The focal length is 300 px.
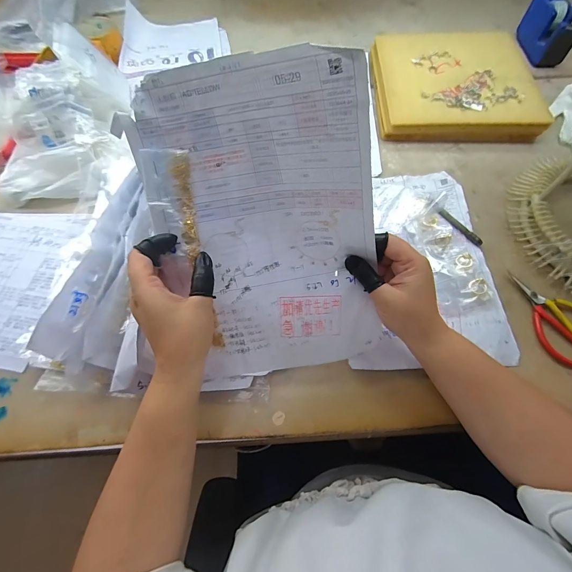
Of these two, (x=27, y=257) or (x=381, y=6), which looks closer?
(x=27, y=257)

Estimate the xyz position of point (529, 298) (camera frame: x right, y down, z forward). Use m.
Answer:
(0.308, 0.015, 0.380)

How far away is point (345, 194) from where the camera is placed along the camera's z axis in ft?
0.852

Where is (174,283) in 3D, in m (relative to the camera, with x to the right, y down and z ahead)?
(-0.109, -0.003, 0.302)

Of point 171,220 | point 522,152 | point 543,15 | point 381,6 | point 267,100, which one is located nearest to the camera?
point 267,100

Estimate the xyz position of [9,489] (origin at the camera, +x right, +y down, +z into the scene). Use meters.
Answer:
(-1.417, 1.041, 1.601)

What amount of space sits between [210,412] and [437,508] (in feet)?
0.748

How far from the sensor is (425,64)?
537 millimetres

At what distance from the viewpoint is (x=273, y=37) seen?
0.654 meters

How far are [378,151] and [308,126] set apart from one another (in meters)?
0.309

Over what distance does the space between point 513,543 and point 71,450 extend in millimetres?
401

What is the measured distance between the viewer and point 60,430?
0.336m

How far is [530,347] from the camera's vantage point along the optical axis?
1.184 ft

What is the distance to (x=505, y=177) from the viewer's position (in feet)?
1.525

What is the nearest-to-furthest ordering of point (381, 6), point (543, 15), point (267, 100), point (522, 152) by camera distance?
point (267, 100)
point (522, 152)
point (543, 15)
point (381, 6)

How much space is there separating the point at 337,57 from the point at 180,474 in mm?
342

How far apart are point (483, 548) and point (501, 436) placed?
0.100 metres

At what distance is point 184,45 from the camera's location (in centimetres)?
65.0

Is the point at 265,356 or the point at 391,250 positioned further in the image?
the point at 265,356

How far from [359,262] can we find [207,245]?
0.150 metres

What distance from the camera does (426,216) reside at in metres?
0.426

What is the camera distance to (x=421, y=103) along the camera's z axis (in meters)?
0.494

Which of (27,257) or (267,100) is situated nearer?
(267,100)
